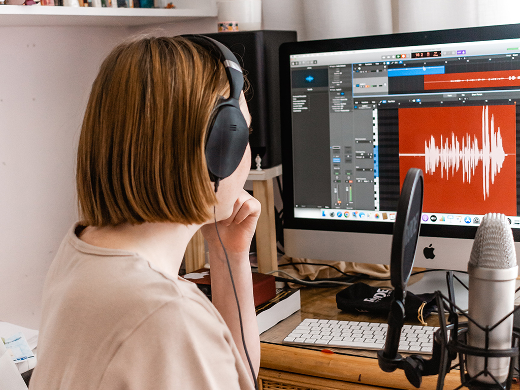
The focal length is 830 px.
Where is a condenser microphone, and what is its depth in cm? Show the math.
Pixel: (492, 296)
Endpoints: (487, 383), (495, 213)
Apparent span = sqrt((495 - 487)^2 + (383 - 213)^2) = 170 px
Physical span ≈ 18.1 cm
Depth = focal length * physical span / apparent span = 830 * 18.1 / 170 = 88.4 cm
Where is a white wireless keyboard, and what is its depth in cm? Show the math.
Pixel: (360, 336)
Endpoints: (290, 332), (432, 339)
Apparent span = sqrt((432 - 290)^2 + (339 - 332)^2) = 142 px
Physical span ≈ 22.5 cm
Depth = focal length * physical span / apparent span = 830 * 22.5 / 142 = 131.5 cm
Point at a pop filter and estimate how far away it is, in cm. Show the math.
Pixel: (402, 266)
Endpoints: (391, 370), (413, 168)
Apparent span = sqrt((413 - 391)^2 + (370 - 168)^2) = 203 px
Physical span ≈ 21.2 cm
Depth = focal length * physical span / apparent span = 830 * 21.2 / 203 = 86.7 cm
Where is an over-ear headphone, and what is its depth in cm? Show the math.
Pixel: (224, 117)
Endpoints: (215, 191), (220, 42)
Apparent span = sqrt((220 - 215)^2 + (191 - 42)^2) = 149 px
Physical span ≈ 18.2 cm
Depth = focal length * physical span / apparent span = 830 * 18.2 / 149 = 101.4 cm
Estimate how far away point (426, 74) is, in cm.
141.7
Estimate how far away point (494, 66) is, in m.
1.371
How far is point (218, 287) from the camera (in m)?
1.327
